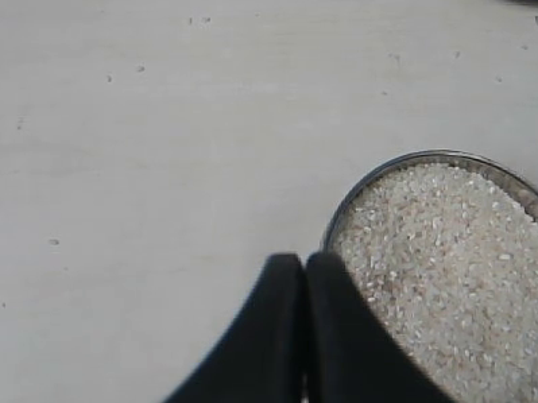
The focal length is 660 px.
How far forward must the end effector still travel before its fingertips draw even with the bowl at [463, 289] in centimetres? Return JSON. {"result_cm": 18.5}
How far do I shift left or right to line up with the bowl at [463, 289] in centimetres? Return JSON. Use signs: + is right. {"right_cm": 8.3}
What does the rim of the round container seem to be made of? Shiny metal
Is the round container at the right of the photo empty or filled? Filled
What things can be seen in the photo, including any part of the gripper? Round container, small pale grains, pale surface, dark gripper fingers
